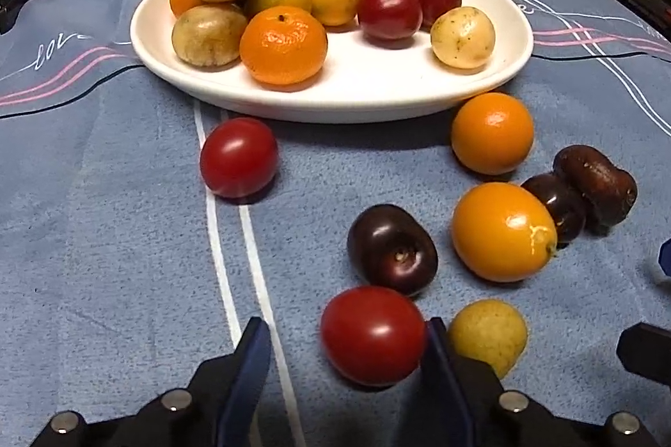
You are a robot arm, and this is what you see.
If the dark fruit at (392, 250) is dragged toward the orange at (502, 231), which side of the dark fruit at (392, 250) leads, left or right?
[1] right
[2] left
1
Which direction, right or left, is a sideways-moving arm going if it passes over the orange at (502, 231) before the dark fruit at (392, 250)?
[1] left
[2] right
1
